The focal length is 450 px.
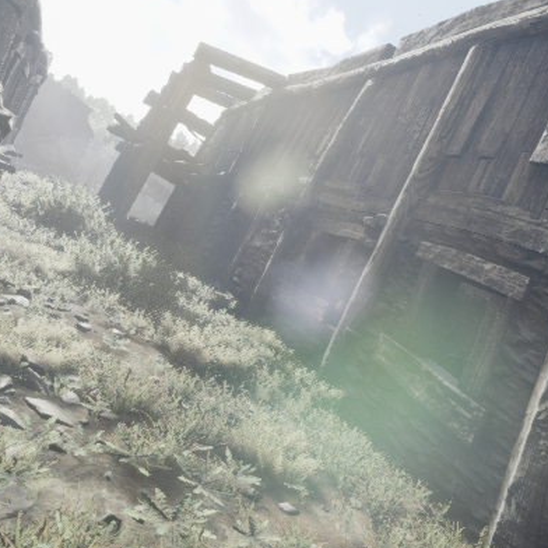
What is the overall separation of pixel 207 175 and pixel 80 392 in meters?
9.15

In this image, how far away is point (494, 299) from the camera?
12.9ft

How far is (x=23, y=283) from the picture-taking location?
421 centimetres

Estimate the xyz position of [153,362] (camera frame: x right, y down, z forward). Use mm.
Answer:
(-1009, 728, 3927)

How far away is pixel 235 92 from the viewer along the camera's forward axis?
529 inches

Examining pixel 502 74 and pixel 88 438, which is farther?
pixel 502 74

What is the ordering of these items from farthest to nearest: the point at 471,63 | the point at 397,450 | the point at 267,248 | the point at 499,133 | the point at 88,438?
the point at 267,248 → the point at 471,63 → the point at 499,133 → the point at 397,450 → the point at 88,438

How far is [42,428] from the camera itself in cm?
233

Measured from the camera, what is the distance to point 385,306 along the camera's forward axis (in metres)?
5.02

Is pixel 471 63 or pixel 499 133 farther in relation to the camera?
pixel 471 63

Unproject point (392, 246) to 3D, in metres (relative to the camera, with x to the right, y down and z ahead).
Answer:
(1.42, -0.34, 5.28)

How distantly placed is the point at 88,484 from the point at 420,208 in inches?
171

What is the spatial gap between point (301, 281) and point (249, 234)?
2595mm

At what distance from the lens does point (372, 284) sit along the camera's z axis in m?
5.26

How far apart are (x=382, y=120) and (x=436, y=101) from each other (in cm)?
106

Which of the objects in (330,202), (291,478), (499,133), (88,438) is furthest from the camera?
(330,202)

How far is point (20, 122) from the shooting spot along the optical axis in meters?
13.0

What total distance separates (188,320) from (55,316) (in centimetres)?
170

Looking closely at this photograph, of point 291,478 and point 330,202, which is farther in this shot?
point 330,202

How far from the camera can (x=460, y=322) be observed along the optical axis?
15.5m

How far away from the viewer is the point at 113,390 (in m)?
2.79

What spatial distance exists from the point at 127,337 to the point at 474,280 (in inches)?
128

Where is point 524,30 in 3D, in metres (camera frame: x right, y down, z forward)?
(2.95, -2.87, 4.86)
